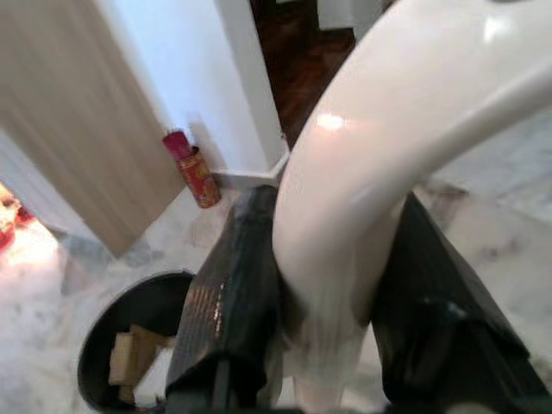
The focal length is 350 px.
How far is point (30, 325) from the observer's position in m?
1.084

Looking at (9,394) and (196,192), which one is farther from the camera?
(196,192)

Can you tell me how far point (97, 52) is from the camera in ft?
3.405

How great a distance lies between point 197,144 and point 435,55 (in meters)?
1.266

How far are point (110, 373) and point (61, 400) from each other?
336mm

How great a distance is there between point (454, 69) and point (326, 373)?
0.075m

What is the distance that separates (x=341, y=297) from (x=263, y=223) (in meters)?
0.020

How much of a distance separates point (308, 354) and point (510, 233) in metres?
1.027

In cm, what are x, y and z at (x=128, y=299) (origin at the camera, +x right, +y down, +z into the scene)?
(-32.0, 21.6, 73.5)

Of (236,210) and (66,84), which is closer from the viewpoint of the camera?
(236,210)

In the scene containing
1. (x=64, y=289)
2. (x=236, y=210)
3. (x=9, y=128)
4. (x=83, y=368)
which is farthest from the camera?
(x=64, y=289)

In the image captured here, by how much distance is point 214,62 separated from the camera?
98.2cm

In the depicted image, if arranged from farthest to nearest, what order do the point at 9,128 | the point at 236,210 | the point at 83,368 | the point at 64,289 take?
the point at 64,289
the point at 9,128
the point at 83,368
the point at 236,210

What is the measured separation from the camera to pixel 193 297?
0.061 m

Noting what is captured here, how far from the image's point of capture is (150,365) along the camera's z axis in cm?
74.7

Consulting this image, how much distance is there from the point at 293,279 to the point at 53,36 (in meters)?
1.154

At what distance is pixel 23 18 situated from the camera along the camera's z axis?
0.874m

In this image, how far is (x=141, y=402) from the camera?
67.0cm

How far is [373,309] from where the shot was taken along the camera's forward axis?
70mm

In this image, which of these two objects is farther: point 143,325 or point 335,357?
point 143,325

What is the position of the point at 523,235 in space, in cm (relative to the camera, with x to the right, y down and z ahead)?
(64.0, 9.7, 89.6)

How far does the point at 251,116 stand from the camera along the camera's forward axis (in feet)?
3.478

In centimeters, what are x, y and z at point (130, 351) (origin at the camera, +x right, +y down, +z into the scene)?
(-30.7, 31.9, 71.7)
